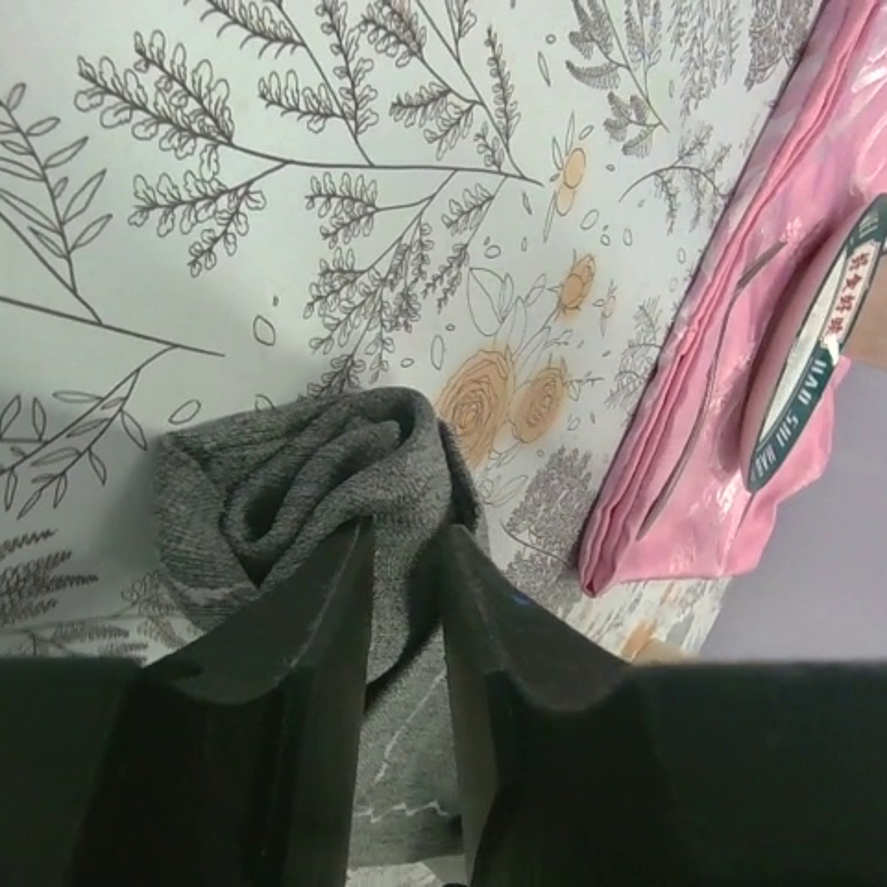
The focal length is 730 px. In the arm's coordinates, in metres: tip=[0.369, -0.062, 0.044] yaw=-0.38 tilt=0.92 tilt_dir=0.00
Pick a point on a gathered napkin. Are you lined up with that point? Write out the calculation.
Gathered napkin: at (254, 488)
Spot straight below the gripper: (403, 537)
Gap right in the picture ≈ -0.022 m
Gap up in the picture ≈ 0.016 m
Picture right, in the arm's axes = (cos(yaw), sin(yaw)) = (cos(-0.38), sin(-0.38)) = (0.929, -0.371)
Picture up, in the arm's axes = (-sin(yaw), cos(yaw)) = (0.371, 0.929)
Move = gap right × picture right + gap up × picture up = -0.022 × (0.929, -0.371) + 0.016 × (0.371, 0.929) = (-0.015, 0.023) m
Target = tip + move = (0.369, -0.062) + (-0.015, 0.023) = (0.354, -0.039) m
Length of the move = √((-0.015)² + 0.023²) = 0.027 m
Lined up (within 0.02 m)? 0.027 ≥ 0.02, so no
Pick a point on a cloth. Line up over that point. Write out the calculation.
Cloth: at (850, 133)
Spot straight below the gripper: (403, 537)
Gap right in the picture ≈ 0.367 m
Gap up in the picture ≈ 0.032 m
Picture right, in the arm's axes = (cos(yaw), sin(yaw)) = (cos(-0.38), sin(-0.38)) = (0.929, -0.371)
Picture up, in the arm's axes = (-sin(yaw), cos(yaw)) = (0.371, 0.929)
Move = gap right × picture right + gap up × picture up = 0.367 × (0.929, -0.371) + 0.032 × (0.371, 0.929) = (0.353, -0.106) m
Target = tip + move = (0.369, -0.062) + (0.353, -0.106) = (0.722, -0.168) m
Length of the move = √(0.353² + (-0.106)²) = 0.369 m
Already lined up (within 0.02 m)? 0.369 ≥ 0.02, so no
